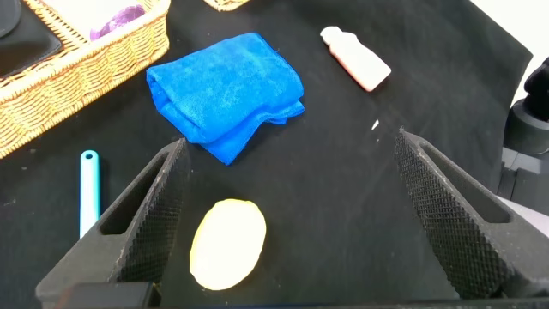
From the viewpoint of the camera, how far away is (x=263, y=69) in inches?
12.81

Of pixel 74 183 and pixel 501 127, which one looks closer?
pixel 74 183

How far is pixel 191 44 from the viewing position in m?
0.352

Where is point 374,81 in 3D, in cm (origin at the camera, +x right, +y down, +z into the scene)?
(15.2, -10.3, 39.7)

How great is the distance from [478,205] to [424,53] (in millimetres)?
501

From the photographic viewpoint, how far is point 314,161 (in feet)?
1.102

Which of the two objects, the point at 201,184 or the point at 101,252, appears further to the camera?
the point at 201,184

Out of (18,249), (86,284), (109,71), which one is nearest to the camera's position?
(86,284)

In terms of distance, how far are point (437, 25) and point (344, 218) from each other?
46.9 centimetres

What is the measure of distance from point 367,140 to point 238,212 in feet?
0.712

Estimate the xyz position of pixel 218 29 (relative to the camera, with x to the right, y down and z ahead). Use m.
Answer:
(-0.069, -0.168, 0.375)

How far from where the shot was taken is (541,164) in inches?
19.29

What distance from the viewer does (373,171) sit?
357 millimetres

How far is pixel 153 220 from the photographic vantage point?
0.278 feet

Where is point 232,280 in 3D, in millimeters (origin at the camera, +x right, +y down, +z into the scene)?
(-30, 106, 231)

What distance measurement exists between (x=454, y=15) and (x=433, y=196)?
0.660 meters

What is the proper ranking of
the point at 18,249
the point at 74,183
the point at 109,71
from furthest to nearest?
the point at 109,71 → the point at 74,183 → the point at 18,249

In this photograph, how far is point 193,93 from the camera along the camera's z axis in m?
0.282

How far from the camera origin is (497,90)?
51.2 cm

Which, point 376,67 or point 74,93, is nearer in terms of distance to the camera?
point 74,93

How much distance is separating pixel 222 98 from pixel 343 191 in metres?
0.177

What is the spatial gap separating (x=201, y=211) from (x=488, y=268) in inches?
9.35

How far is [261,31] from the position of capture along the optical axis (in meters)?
0.399
